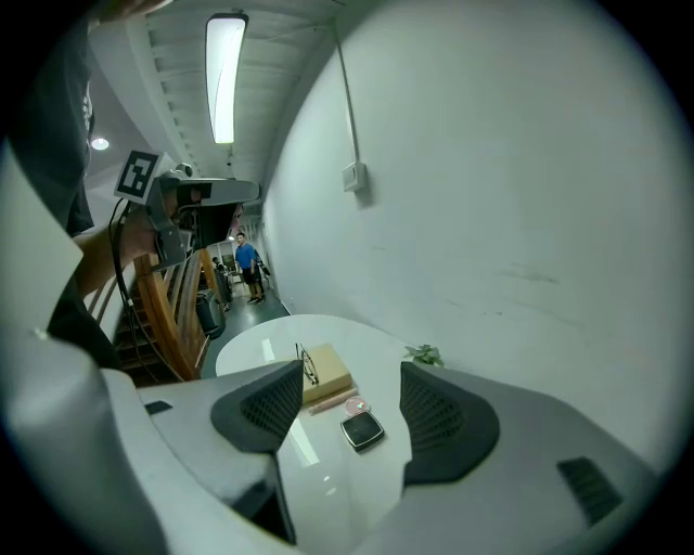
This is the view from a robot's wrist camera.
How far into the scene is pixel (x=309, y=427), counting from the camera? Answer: 26.3 centimeters
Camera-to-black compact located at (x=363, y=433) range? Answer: 24.2 centimeters
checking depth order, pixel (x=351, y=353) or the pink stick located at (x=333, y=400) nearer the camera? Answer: the pink stick located at (x=333, y=400)
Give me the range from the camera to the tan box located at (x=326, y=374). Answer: 36.1 centimeters
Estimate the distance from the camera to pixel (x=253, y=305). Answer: 352.1 centimeters
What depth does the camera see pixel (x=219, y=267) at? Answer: 346.3 centimeters
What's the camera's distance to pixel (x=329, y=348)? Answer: 46.0 centimeters
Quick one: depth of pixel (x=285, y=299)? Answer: 263.9 centimeters
